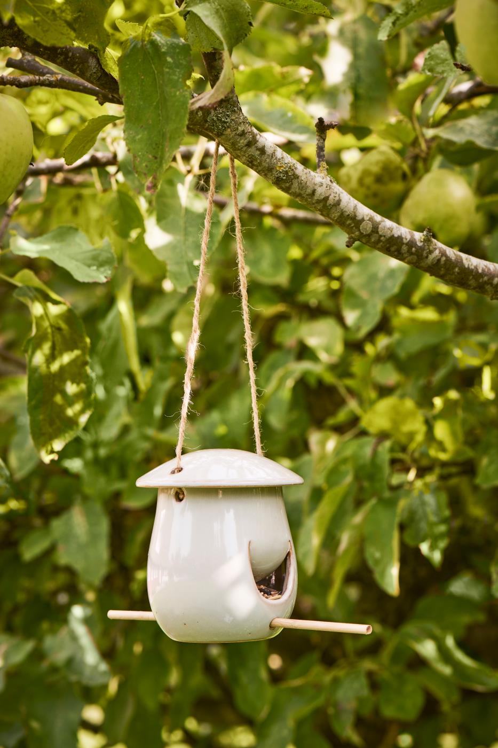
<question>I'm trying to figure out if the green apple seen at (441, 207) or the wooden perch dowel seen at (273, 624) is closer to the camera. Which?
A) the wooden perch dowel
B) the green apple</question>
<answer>A</answer>
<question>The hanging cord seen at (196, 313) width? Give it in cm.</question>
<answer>0.3 centimeters</answer>
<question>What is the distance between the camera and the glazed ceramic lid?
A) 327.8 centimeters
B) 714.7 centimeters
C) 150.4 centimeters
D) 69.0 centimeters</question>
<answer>D</answer>
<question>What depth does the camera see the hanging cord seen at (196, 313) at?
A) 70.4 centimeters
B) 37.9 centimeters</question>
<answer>A</answer>
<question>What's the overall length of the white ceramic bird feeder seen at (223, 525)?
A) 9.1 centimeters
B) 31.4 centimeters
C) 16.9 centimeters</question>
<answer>B</answer>
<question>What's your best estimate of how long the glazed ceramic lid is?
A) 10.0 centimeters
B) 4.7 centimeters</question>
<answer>A</answer>
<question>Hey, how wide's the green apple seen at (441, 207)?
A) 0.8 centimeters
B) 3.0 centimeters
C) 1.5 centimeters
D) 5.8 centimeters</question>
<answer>D</answer>
